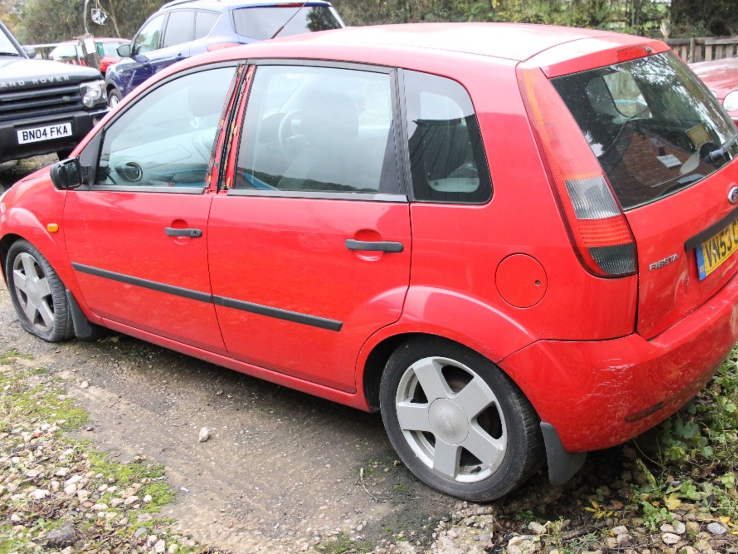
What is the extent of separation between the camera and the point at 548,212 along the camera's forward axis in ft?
7.75

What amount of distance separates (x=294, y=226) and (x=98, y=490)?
1.36m

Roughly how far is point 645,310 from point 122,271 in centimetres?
258

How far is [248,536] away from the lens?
9.17 feet

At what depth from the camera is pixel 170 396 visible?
3.90m

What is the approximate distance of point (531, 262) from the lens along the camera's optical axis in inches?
94.6

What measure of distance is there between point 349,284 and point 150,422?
1.44m

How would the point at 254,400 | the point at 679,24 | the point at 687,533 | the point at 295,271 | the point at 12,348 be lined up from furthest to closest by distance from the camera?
1. the point at 679,24
2. the point at 12,348
3. the point at 254,400
4. the point at 295,271
5. the point at 687,533

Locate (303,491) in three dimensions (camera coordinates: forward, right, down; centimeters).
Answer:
(304, -26, 87)

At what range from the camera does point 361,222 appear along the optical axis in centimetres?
277

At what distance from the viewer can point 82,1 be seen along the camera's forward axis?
33706mm

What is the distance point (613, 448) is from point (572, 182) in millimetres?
1317

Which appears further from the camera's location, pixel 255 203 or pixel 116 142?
pixel 116 142

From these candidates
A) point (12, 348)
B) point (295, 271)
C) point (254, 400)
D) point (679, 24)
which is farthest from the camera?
point (679, 24)

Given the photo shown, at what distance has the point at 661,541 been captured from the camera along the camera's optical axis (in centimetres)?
255

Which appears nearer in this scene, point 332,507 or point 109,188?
point 332,507

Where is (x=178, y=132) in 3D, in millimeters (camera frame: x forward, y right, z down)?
(3651, -928, -700)

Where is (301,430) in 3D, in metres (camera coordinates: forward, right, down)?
(3.49, -0.32, 0.72)

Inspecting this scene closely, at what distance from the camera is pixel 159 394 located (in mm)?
3925

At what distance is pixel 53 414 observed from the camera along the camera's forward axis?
3740 millimetres

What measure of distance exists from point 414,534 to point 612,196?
1.39 meters

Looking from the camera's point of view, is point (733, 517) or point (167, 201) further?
point (167, 201)

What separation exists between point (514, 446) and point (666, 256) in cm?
83
